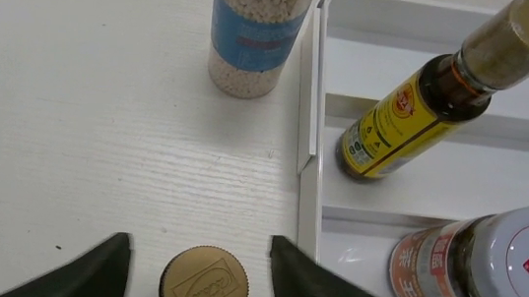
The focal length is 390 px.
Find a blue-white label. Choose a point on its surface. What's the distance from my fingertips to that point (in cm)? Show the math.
Where the fingertips would meet: at (198, 243), depth ≈ 14.9 cm
Blue-white label: at (251, 45), depth ≈ 24.0 cm
Forward = object depth - fingertip depth = 24.0 - 14.9 = 9.1 cm
Right of the fingertips ≈ 3.0 cm
Down from the fingertips ≈ -11.3 cm
Distance = sqrt(forward^2 + right^2 + down^2) = sqrt(9.1^2 + 3.0^2 + (-11.3)^2) = 14.8 cm
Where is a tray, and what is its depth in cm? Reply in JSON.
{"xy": [367, 40], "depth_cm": 31.5}
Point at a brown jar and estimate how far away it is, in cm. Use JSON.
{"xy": [452, 267], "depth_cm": 20.6}
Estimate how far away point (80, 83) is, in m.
0.300
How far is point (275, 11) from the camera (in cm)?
21.0
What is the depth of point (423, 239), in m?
0.245
